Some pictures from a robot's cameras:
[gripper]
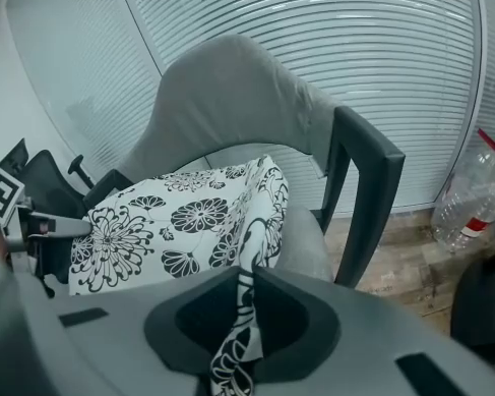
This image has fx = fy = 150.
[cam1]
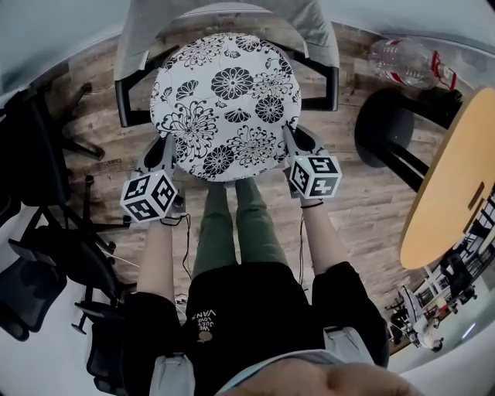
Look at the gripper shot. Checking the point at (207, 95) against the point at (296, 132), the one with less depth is the point at (296, 132).
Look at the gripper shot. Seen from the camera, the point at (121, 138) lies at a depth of 61.6 cm.
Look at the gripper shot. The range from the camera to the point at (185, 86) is 29.8 cm.
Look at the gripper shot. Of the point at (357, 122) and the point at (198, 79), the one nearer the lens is the point at (357, 122).
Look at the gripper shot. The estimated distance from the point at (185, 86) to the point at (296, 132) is 28.0 cm.
